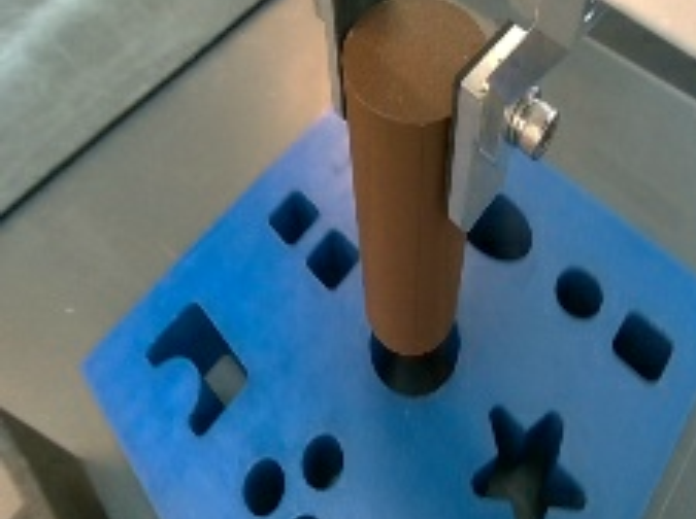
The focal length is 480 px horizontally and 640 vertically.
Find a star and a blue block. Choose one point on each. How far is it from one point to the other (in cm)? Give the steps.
Star: at (527, 474), depth ≈ 24.6 cm
Blue block: at (583, 362), depth ≈ 22.2 cm
Difference across the image ≈ 5.1 cm
Depth difference = 24.6 − 22.2 = 2.4 cm
Total distance = √(difference across the image² + depth difference²) = √(5.1² + 2.4²) = 5.6 cm
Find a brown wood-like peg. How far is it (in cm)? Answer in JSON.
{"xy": [403, 60], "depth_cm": 12.9}
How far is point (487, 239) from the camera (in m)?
0.297
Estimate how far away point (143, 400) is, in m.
0.231
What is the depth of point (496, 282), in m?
0.244
